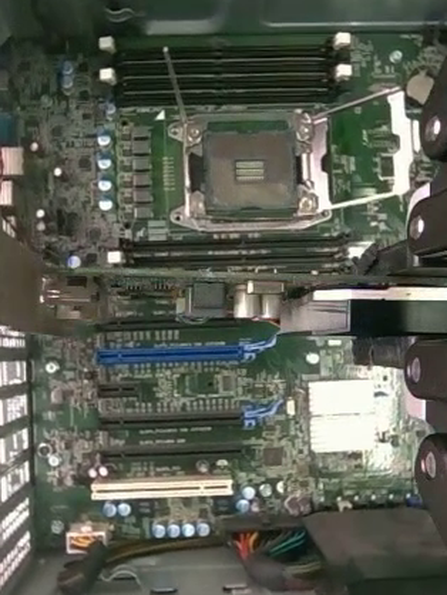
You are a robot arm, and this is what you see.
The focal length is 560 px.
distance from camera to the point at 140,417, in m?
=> 0.343
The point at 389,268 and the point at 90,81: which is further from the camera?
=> point at 90,81
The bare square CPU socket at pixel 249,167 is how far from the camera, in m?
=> 0.365
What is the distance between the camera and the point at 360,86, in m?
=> 0.376
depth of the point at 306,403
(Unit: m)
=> 0.352
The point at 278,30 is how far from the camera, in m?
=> 0.373
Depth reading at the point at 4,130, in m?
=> 0.353
